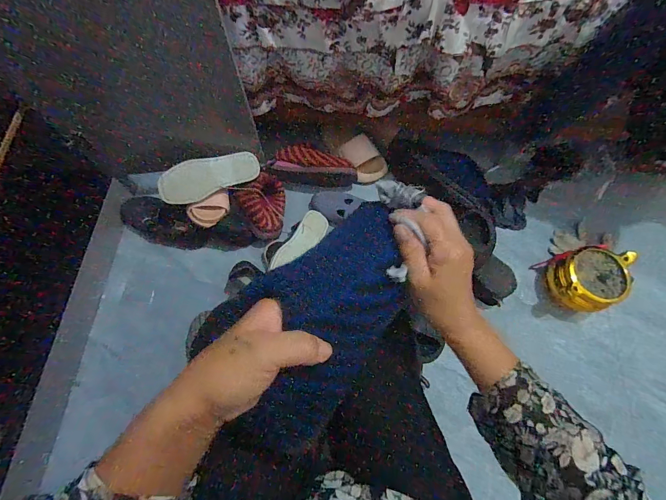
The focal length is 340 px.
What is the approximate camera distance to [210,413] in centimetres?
22.2

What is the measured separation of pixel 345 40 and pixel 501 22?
0.262m

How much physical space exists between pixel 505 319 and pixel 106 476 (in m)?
0.837

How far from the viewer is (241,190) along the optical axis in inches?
32.25

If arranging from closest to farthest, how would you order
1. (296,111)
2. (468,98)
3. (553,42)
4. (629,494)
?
(629,494) → (553,42) → (468,98) → (296,111)

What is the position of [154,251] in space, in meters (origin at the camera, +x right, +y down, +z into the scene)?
(-0.444, 0.003, 0.833)

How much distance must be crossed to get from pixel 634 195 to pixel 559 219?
0.194m

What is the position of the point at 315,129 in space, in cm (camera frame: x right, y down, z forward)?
(-4.2, -29.2, 81.3)

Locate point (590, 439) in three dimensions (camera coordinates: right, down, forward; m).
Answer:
(0.214, 0.158, 0.280)

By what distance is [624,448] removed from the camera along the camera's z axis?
737 millimetres

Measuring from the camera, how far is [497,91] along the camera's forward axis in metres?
0.712

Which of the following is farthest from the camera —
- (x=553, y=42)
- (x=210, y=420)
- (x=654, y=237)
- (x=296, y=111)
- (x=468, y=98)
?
(x=654, y=237)

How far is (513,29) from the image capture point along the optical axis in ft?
1.856

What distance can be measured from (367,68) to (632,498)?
699 mm

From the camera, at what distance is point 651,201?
86.7 centimetres

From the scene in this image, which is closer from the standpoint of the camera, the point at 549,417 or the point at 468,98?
the point at 549,417

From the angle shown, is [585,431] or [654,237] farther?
[654,237]

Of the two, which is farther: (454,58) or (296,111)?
(296,111)

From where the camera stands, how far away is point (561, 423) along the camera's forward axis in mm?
282

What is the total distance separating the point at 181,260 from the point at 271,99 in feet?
1.446

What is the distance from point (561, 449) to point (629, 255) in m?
0.678

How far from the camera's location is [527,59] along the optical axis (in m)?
0.639

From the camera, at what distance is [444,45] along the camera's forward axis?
1.922ft
